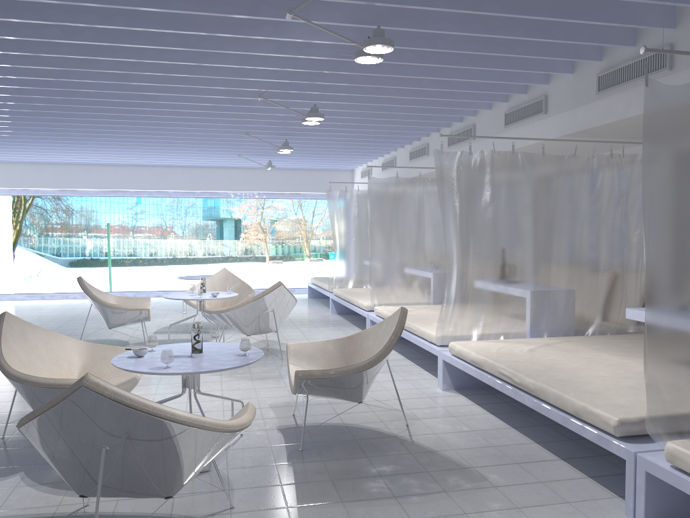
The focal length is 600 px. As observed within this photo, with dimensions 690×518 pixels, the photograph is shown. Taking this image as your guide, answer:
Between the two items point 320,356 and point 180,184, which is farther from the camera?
point 180,184

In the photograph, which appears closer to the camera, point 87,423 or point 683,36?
point 87,423

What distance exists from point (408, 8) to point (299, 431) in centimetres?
266

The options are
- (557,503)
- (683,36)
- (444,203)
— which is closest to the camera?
(557,503)

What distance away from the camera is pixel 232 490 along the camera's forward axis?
2838 mm

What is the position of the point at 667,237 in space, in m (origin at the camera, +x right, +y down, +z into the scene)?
(1.34, -0.09, 2.49)

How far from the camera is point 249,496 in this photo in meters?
2.78

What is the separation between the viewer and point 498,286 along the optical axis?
474cm

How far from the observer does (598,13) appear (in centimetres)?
350

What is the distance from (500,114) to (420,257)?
6.26 feet

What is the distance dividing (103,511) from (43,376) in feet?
4.01

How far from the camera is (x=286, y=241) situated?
43.9 feet

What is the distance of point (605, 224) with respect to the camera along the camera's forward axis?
16.2ft

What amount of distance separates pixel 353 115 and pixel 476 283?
2598 mm

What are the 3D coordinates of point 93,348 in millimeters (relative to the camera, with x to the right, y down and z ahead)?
(-1630, 580, 3882)

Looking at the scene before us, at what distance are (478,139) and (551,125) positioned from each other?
1.39 metres

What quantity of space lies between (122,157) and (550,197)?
7.43 metres

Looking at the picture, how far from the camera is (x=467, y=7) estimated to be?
3323mm

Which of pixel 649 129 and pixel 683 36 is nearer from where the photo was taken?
pixel 649 129

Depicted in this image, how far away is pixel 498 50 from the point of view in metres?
4.12

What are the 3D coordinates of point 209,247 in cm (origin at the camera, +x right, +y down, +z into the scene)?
(-295, -24, 1303)

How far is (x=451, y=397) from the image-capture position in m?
4.44

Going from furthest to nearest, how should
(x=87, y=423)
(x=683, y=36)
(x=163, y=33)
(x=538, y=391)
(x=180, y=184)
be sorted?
(x=180, y=184) > (x=163, y=33) > (x=683, y=36) > (x=538, y=391) > (x=87, y=423)
